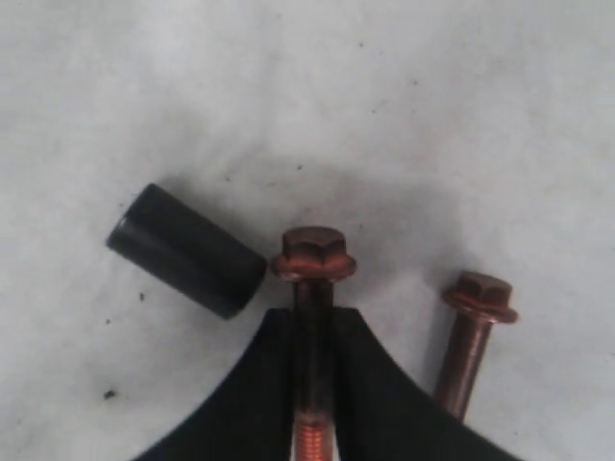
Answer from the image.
What distance separates the counter near (x=432, y=115) from the camera?
1) 179 mm 2) 340 mm 3) 647 mm
1)
the spare sleeve near (x=187, y=251) further from lens than the spot at pixel (x=520, y=400)
1) No 2) Yes
1)
How far is the spare sleeve near (x=187, y=251) located from the counter near (x=432, y=115)?
1) 48 mm 2) 102 mm
2)
I'd like the distance from the camera to the spot at pixel (x=513, y=112).
1) 272 mm 2) 396 mm 3) 186 mm
3)
What is the depth value of the spot at pixel (x=464, y=228)?
1) 106 mm 2) 185 mm
2)
What is the distance between the camera and the spot at pixel (x=1, y=247)?
1) 48 mm 2) 85 mm 3) 150 mm
3)
Give me the depth of the spot at pixel (x=413, y=132).
1) 86 mm 2) 177 mm 3) 42 mm 4) 365 mm
2)
Tell me the distance between the camera and the spot at pixel (x=233, y=195).
1) 165 mm 2) 247 mm
1)
